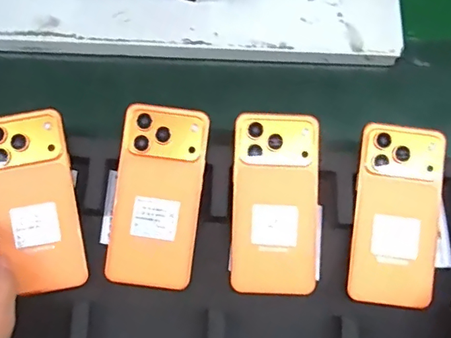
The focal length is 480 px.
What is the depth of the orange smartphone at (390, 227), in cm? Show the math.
Opposite edges: (408, 127), (390, 307)
Physical span parallel to the image plane ~ 16.5 cm
Span in pixels = sqrt((408 - 390)**2 + (307 - 127)**2) = 181 px
Depth = focal length * physical span / span in pixels = 480 * 16.5 / 181 = 43.8 cm
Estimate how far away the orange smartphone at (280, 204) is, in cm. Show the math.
Opposite edges: (277, 114), (273, 295)
Physical span parallel to the image plane ~ 16.5 cm
Span in pixels = sqrt((277 - 273)**2 + (295 - 114)**2) = 181 px
Depth = focal length * physical span / span in pixels = 480 * 16.5 / 181 = 43.8 cm
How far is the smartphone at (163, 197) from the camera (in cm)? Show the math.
Opposite edges: (168, 107), (143, 287)
Physical span parallel to the image plane ~ 16.5 cm
Span in pixels = sqrt((168 - 143)**2 + (287 - 107)**2) = 182 px
Depth = focal length * physical span / span in pixels = 480 * 16.5 / 182 = 43.5 cm
